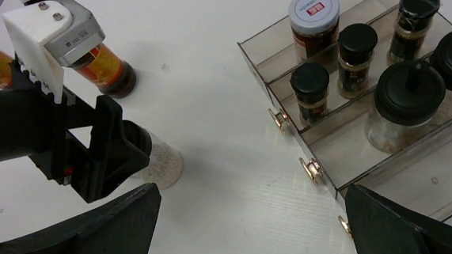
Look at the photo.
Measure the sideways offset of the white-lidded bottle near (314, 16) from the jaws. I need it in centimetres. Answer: right by 7.4 cm
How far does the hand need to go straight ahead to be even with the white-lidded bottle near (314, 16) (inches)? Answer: 10.8 in
